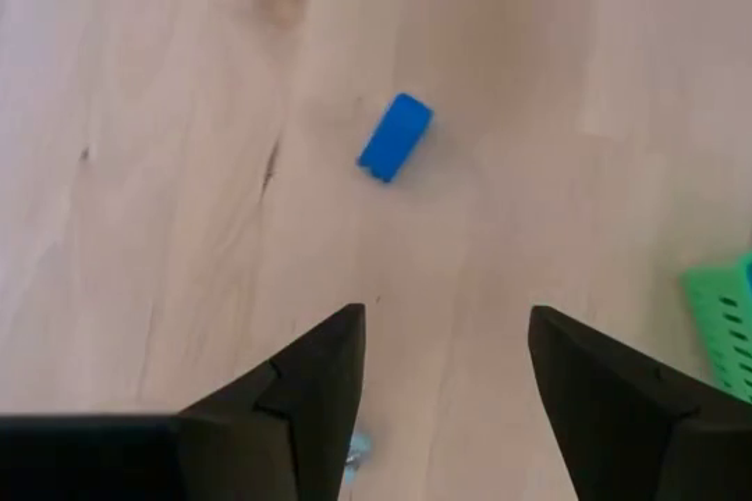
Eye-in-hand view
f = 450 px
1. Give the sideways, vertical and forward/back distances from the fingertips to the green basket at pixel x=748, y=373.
5.1 in to the right / 2.2 in down / 2.4 in forward
